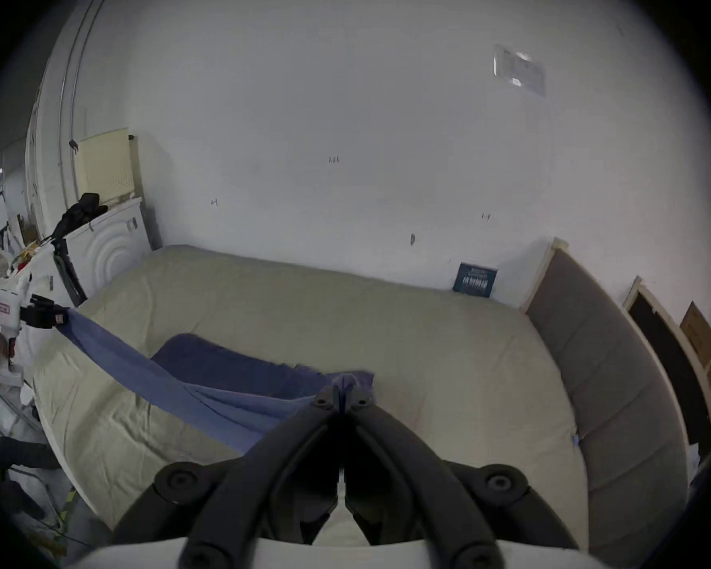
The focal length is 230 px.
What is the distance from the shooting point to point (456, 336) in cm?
67.6

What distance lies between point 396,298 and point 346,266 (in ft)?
0.937

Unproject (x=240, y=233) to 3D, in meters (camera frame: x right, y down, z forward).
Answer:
(-0.572, -0.256, 1.028)

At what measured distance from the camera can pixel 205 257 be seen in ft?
3.323

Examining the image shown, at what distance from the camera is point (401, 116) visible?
0.657 m

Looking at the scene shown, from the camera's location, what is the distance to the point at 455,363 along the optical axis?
58.0 centimetres

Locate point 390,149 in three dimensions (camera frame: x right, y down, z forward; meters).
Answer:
(0.129, -0.486, 0.728)

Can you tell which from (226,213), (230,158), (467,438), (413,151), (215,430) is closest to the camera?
(215,430)

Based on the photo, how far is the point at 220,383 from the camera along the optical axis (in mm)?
448

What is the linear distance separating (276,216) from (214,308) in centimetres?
48.5

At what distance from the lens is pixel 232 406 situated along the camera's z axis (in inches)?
15.51

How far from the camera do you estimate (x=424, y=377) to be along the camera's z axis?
1.767 ft

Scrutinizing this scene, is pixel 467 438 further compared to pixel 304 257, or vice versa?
pixel 304 257

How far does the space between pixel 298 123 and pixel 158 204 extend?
110.4cm

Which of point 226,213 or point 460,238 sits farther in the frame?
point 226,213

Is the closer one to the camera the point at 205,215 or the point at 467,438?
the point at 467,438

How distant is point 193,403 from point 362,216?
82.9 cm

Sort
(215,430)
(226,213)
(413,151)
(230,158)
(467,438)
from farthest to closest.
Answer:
(226,213)
(230,158)
(413,151)
(467,438)
(215,430)

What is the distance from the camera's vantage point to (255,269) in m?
0.949

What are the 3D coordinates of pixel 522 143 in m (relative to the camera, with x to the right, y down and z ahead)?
(0.620, -0.520, 0.591)

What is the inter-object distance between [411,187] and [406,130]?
0.215 meters

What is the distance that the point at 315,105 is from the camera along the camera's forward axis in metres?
0.678

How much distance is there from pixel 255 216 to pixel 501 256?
109.6cm
